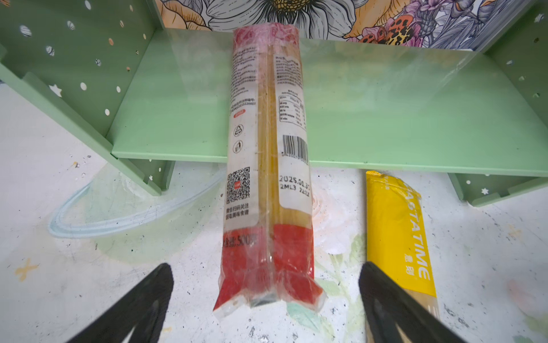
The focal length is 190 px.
camera-to-pixel <99, 233> distance	268 millimeters
closer to viewer pixel <243, 47> vs pixel <208, 173>	pixel <243, 47>
camera-to-pixel <482, 227> distance	305 millimeters
3D distance between pixel <131, 207> and pixel <486, 135>	468 millimeters
pixel <131, 207> observed depth	286 millimeters
pixel <203, 150> camera distance	191 millimeters
measured depth of pixel <486, 135>	221 millimeters
